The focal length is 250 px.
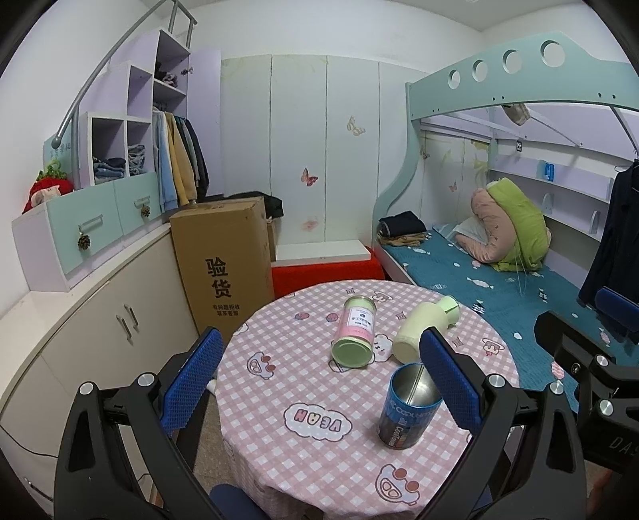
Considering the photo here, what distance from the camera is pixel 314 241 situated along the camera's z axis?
6.501 feet

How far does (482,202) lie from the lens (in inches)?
57.50

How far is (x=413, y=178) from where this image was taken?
1841 mm

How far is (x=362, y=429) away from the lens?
28.8cm

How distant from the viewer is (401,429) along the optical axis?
22.8 centimetres

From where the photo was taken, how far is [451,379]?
7.9cm

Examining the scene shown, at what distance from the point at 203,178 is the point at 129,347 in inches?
47.04

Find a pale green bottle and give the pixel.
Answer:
(423, 328)

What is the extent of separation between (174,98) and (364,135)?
1465mm

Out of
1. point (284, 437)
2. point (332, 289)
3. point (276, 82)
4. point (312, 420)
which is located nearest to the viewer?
point (284, 437)

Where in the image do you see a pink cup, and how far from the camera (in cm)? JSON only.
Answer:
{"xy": [356, 332], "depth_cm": 39.4}

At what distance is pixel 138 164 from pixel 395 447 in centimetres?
147.5

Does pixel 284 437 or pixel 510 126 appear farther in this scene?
pixel 510 126

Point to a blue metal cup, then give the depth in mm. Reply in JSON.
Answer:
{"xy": [407, 404], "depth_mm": 210}

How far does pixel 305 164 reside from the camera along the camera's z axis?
1728 mm

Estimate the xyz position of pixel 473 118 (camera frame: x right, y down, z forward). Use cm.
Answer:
(108.8, -100.6, 127.3)

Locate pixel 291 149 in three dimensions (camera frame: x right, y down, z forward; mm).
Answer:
(-202, -818, 1673)

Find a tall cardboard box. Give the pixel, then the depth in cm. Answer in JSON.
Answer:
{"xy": [224, 256], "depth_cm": 115.2}

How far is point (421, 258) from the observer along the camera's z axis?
1.542 meters

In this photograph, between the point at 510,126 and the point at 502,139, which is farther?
the point at 502,139

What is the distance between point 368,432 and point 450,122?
7.171 ft
